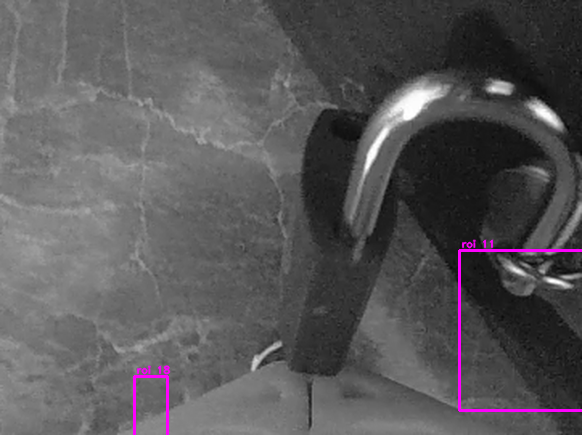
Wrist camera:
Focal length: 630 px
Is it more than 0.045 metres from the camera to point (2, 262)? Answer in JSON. {"value": true}
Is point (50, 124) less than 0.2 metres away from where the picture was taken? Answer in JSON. {"value": true}
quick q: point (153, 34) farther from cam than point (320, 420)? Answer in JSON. {"value": true}
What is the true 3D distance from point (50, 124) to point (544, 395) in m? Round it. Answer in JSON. {"value_m": 0.09}
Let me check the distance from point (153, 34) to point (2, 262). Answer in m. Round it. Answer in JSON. {"value_m": 0.04}
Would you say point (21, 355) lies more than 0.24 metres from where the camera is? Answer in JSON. {"value": false}
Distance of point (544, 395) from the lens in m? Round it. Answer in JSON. {"value_m": 0.10}
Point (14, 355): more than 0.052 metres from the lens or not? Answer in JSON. {"value": true}
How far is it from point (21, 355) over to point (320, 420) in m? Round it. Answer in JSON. {"value_m": 0.05}
